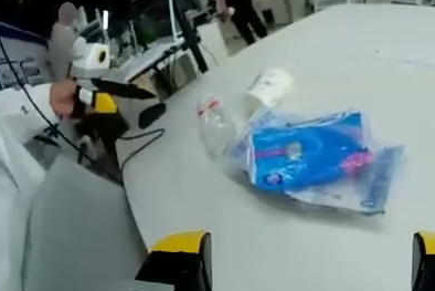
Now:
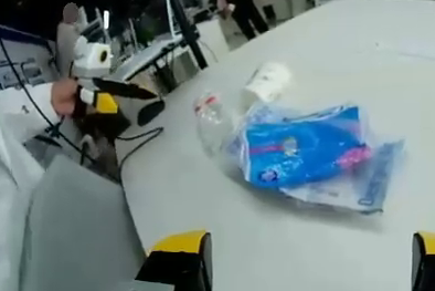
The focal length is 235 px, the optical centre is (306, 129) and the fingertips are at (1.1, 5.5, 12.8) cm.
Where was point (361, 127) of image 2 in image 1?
[363, 133]
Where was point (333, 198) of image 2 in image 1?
[337, 200]
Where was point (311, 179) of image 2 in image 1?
[315, 182]
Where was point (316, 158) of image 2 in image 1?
[319, 162]
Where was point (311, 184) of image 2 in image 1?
[315, 187]
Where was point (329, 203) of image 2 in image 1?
[333, 204]
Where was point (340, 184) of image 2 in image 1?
[343, 187]
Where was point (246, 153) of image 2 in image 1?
[252, 156]
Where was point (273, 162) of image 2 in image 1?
[278, 165]
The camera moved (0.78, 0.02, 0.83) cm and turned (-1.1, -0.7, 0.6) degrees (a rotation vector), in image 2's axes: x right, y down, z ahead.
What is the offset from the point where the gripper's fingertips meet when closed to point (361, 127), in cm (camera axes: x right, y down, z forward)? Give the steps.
In image 1: (363, 133)
Lens distortion: small
Without the rotation = (363, 133) rotated by (1.1, 0.7, -0.6) degrees = (366, 128)
Disparity in x = 366 - 361 = 5 px, too small to triangulate
Depth by eye ~ 25.4 cm
Right of the camera ~ 6.1 cm
Down from the camera ~ -0.1 cm
Offset = (right, down, depth) - fingertips = (6.1, -0.1, 25.4) - (1.1, 5.5, 12.8) = (5.0, -5.6, 12.6) cm
Would closing now pinch that exact spot? no
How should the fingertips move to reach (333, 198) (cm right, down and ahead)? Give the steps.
In image 1: (337, 200)
Lens distortion: small
Without the rotation = (337, 200) rotated by (1.1, 0.7, -0.6) degrees = (340, 195)
Disparity in x = 340 - 333 = 7 px, too small to triangulate
Depth by eye ~ 21.6 cm
Right of the camera ~ 2.6 cm
Down from the camera ~ 6.6 cm
Offset = (right, down, depth) - fingertips = (2.6, 6.6, 21.6) - (1.1, 5.5, 12.8) = (1.5, 1.1, 8.8) cm
Would closing now pinch that exact spot? no
